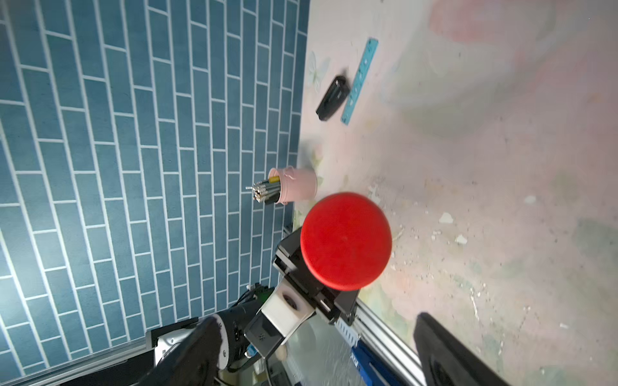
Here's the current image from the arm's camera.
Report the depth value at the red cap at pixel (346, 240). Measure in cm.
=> Approx. 14.5 centimetres
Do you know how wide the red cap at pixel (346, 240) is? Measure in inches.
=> Approx. 2.4 inches
